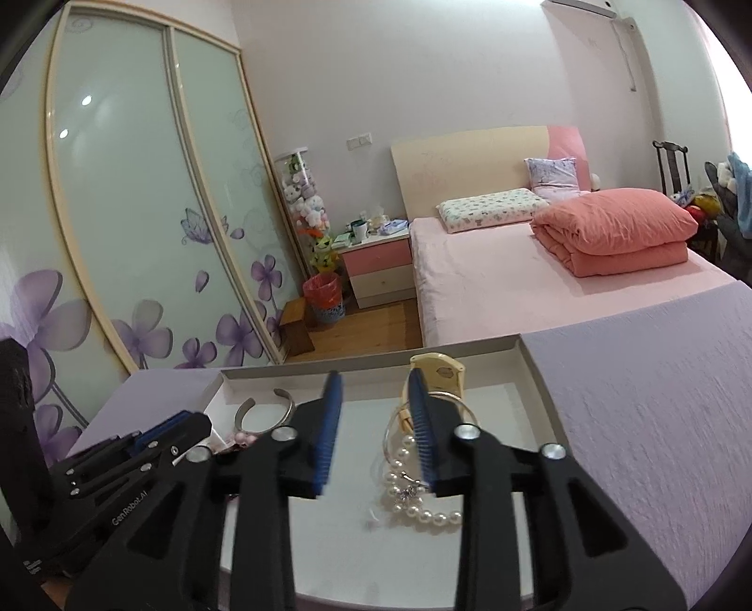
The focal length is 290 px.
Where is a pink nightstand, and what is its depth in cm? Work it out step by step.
Pixel: (379, 263)
Edge pixels: (373, 235), (387, 302)
Size in the image = sqrt((387 - 373)^2 + (302 - 235)^2) = 68 px
Physical size ≈ 46.2 cm
Distance = focal length * physical size / size in the image = 290 * 46.2 / 68 = 197.0 cm
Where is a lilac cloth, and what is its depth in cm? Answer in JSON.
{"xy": [152, 395], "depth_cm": 34.6}
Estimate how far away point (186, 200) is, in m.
1.09
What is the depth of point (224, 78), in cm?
130.8
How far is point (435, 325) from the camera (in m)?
0.88
